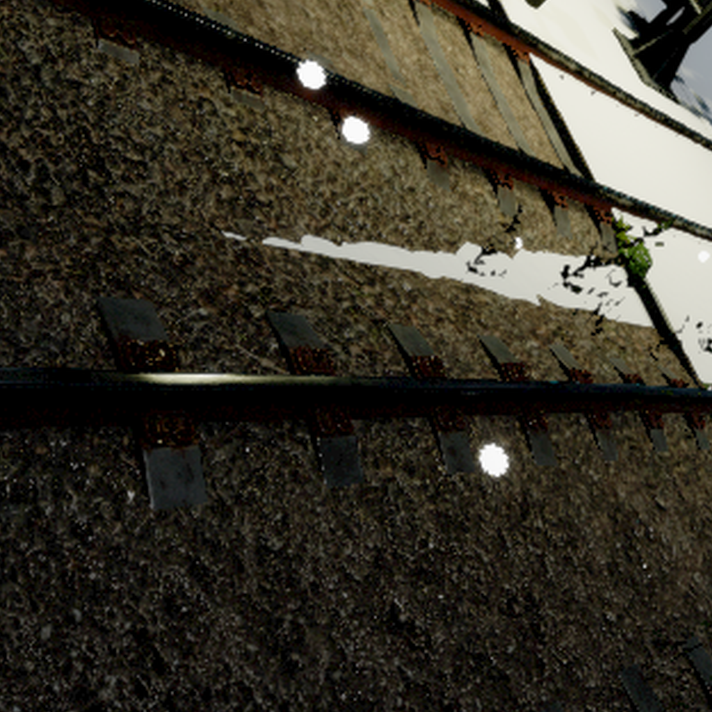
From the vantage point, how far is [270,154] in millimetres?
4229

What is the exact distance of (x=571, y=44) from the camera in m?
8.71

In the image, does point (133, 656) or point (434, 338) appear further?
point (434, 338)

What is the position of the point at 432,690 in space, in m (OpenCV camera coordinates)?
(0.32, 1.34, 2.91)

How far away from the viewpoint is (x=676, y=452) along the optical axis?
505 centimetres

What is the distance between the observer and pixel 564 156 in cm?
694

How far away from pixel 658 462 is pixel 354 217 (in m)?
2.66

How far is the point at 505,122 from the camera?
21.3 feet

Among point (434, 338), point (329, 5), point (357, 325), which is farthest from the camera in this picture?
point (329, 5)

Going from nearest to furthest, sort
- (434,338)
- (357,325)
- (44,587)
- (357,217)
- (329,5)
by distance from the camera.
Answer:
(44,587) → (357,325) → (434,338) → (357,217) → (329,5)

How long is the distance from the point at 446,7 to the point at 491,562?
17.8ft

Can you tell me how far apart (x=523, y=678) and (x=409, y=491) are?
0.99m

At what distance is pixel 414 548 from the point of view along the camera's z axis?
324cm

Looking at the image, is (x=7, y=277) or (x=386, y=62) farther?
(x=386, y=62)

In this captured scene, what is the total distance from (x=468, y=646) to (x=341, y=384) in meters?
1.27

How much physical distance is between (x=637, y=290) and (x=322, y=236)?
3.50m

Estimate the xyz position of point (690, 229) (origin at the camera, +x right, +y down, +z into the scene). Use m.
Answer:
(3.75, -1.43, 7.63)

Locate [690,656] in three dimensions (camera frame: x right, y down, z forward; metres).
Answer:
(1.93, 1.73, 3.89)

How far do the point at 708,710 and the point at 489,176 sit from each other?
3976 millimetres

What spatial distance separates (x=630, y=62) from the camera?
33.0 feet

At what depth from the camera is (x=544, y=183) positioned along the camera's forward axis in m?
6.03

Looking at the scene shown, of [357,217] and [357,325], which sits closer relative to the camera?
[357,325]

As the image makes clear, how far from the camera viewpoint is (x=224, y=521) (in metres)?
2.83
